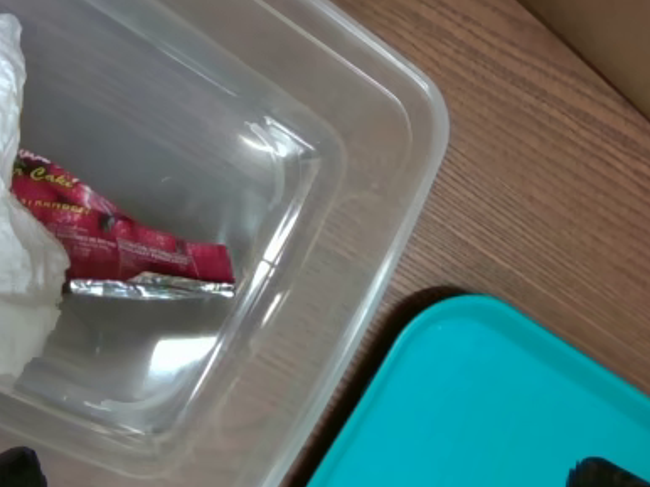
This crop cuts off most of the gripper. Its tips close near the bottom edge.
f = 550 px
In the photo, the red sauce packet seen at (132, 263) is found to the left of the gripper.
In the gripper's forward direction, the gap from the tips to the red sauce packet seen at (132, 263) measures 129 millimeters.
